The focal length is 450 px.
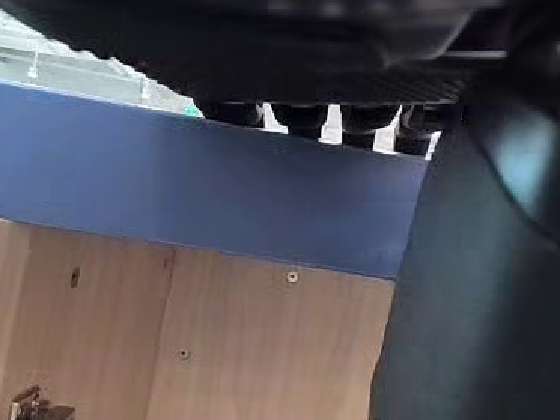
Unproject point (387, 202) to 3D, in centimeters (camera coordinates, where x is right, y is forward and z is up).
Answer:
(3.3, 13.6, 0.2)

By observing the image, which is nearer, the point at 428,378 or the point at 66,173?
the point at 428,378

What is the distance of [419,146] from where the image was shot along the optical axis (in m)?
0.14

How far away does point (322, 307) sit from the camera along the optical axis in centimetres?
46.9

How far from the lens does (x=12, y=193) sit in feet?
0.48

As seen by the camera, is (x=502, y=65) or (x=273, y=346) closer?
(x=502, y=65)

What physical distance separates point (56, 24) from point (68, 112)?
9.2 cm

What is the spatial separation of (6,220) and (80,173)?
3.9cm

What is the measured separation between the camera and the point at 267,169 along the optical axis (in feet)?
0.46

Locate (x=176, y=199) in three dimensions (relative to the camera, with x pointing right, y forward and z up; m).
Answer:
(-0.031, 0.142, 0.003)

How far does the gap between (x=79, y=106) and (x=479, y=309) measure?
0.13 meters

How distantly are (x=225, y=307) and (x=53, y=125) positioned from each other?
0.35 m

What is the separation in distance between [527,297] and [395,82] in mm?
33

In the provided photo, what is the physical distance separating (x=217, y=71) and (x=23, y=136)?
102mm

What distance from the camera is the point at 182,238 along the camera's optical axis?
0.14m

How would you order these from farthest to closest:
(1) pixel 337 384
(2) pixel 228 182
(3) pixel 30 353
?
(1) pixel 337 384 → (3) pixel 30 353 → (2) pixel 228 182

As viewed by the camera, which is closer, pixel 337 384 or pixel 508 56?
pixel 508 56

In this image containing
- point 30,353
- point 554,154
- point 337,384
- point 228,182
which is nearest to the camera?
point 554,154

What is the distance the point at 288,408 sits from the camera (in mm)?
472

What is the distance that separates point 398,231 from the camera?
13.7cm

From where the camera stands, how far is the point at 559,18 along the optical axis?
0.04 m

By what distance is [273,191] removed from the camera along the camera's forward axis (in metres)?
0.14

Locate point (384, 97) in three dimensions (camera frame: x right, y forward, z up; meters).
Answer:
(0.017, 0.071, 0.018)
